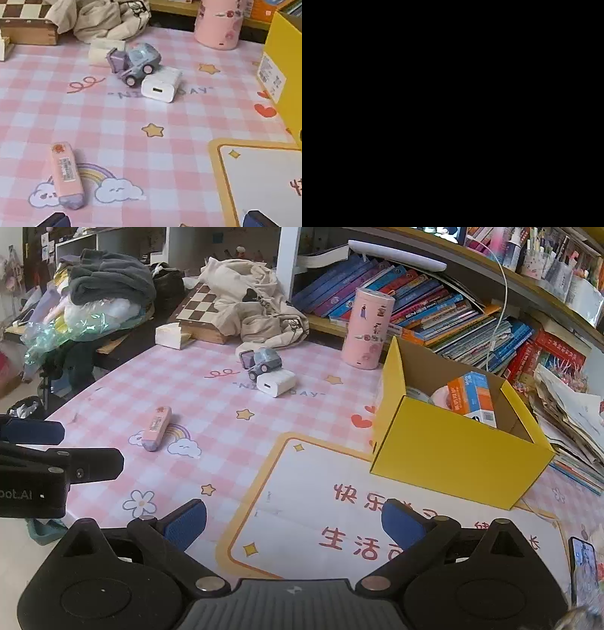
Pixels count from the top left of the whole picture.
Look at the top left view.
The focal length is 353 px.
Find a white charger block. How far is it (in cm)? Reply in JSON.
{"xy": [162, 85], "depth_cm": 45.9}
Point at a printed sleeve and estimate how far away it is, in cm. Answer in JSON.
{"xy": [68, 175], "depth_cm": 31.6}
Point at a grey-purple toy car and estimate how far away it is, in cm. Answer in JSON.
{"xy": [138, 59], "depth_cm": 46.2}
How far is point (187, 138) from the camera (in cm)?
41.5
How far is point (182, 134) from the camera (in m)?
0.418
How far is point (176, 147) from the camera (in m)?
0.399
